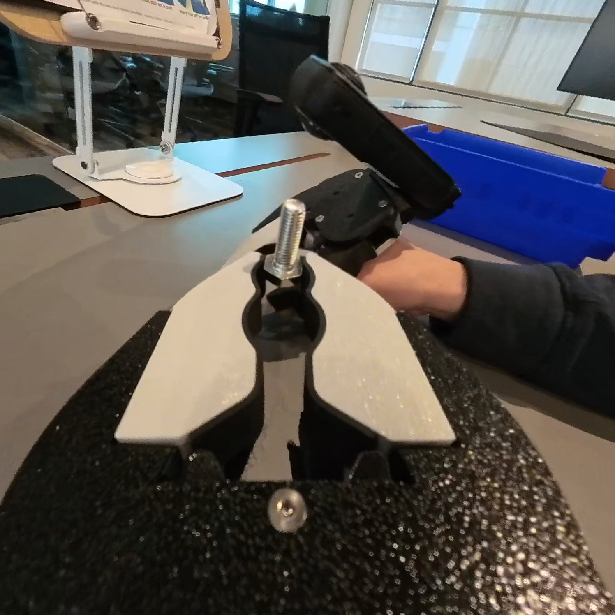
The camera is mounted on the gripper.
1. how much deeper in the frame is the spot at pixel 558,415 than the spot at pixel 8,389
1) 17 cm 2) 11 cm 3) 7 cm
3)
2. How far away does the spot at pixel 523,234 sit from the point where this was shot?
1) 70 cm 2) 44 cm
2)
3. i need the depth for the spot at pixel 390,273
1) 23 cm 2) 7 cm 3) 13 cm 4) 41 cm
1)
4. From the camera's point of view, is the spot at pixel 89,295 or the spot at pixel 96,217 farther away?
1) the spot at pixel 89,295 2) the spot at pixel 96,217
2)
